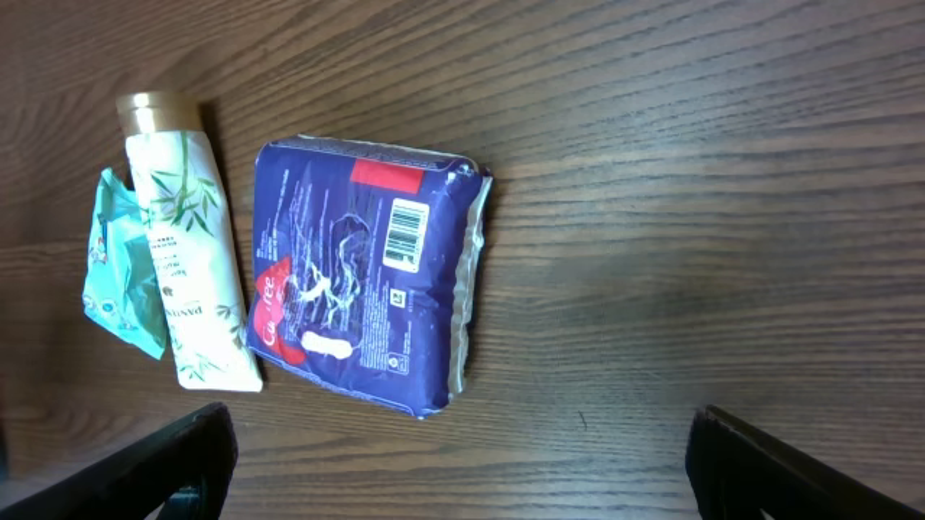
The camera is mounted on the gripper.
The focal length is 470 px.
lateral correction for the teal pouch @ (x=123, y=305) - left
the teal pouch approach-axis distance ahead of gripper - 228 mm
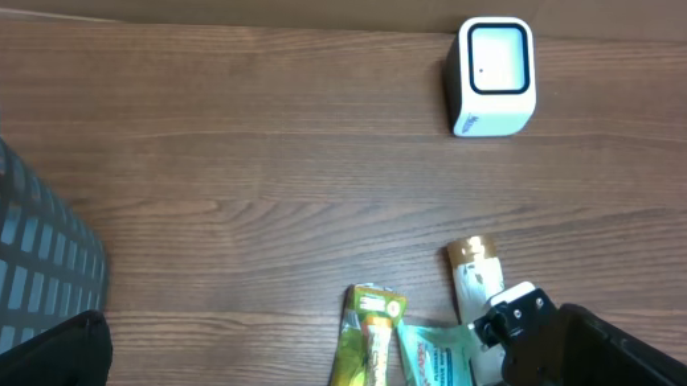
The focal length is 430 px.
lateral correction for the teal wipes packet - right
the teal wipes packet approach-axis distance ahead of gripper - 241 mm
